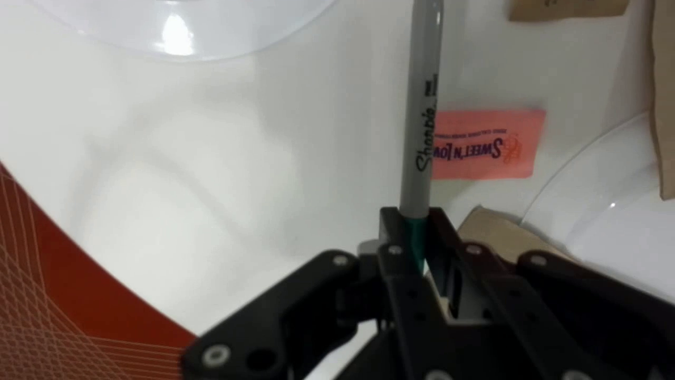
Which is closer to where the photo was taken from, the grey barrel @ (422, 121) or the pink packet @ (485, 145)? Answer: The grey barrel.
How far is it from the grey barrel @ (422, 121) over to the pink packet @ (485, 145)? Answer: 2.1 inches.
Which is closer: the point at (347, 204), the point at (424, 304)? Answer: The point at (424, 304).
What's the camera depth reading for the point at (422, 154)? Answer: 6.0 inches.
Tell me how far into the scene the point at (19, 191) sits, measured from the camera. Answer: 18.3 inches.
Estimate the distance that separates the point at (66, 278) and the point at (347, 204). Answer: 19.3 inches.
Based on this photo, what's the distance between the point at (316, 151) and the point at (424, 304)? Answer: 4.2 inches.
